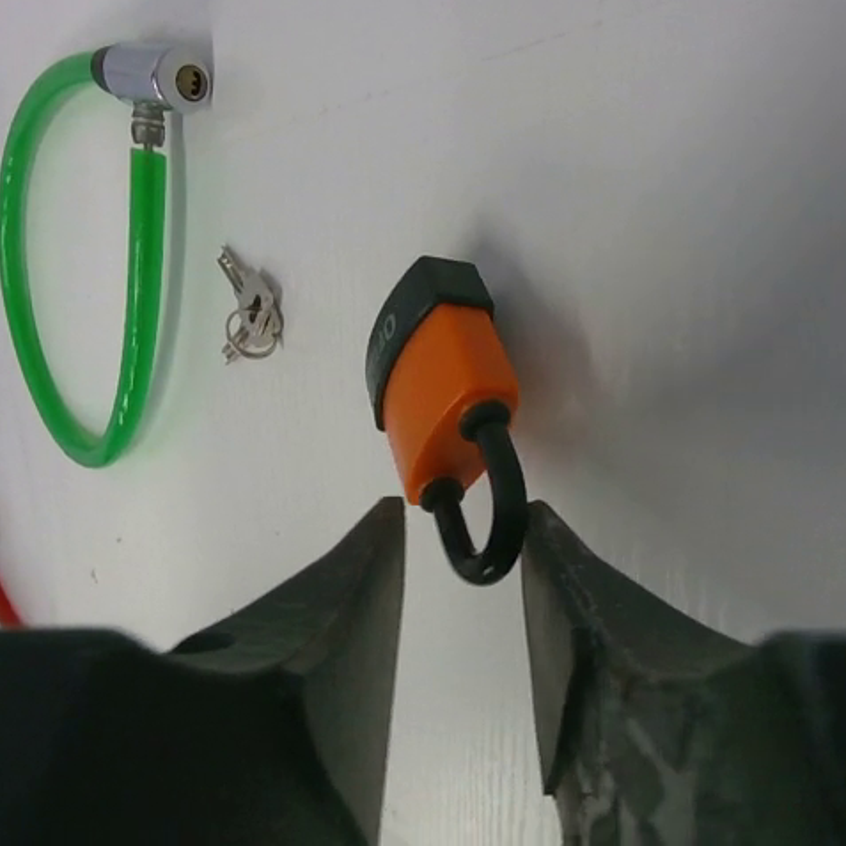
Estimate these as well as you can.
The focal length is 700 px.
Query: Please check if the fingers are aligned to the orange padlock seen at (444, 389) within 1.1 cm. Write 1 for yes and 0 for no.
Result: 0
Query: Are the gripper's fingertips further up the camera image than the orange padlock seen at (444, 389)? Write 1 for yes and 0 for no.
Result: 0
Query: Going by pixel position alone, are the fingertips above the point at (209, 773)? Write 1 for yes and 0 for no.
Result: 1
